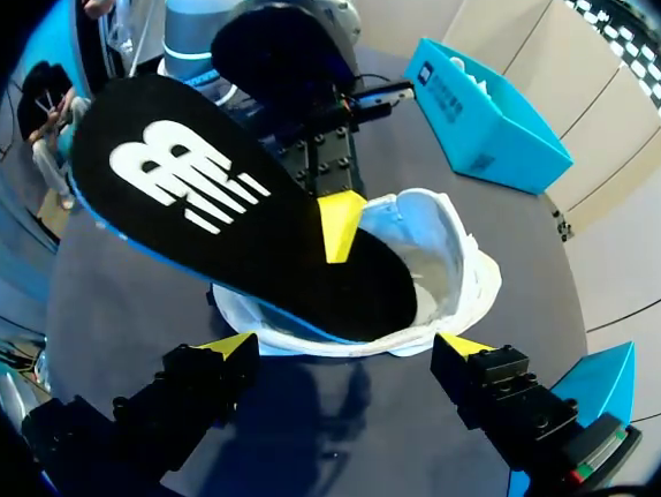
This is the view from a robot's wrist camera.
Q: So how far away from us is point (366,138) in this picture? Reply in plain English.
A: Point (366,138) appears at a camera distance of 14.0 inches.
Q: Work out how far the black insole near (240,224) is from the camera's viewpoint. Reply in plain English.
A: Looking through the camera, the black insole near (240,224) is about 3.2 inches away.
Q: is point (367,442) further away than 5.4 inches from cam
(Y/N)
A: Y.
Q: Is point (508,355) more distant from the camera than 4.9 inches? (Y/N)
A: N.
Q: how far apart the black insole near (240,224) and point (367,442)
Reply in plain English.
A: Measured point to point, the black insole near (240,224) and point (367,442) are 9.1 inches apart.
Q: Which of point (335,416) and point (501,144) is at the front, depth-wise? Reply in plain English.
A: Of point (335,416) and point (501,144), the lower depth value goes to point (335,416).
Q: What distance separates point (519,217) from the camera? Reply in plain English.
A: From the lens, point (519,217) is about 14.4 inches away.
Q: What's the camera depth reading for point (359,113)? Reply in plain English.
A: The distance from the camera to point (359,113) comes out to 5.5 inches.
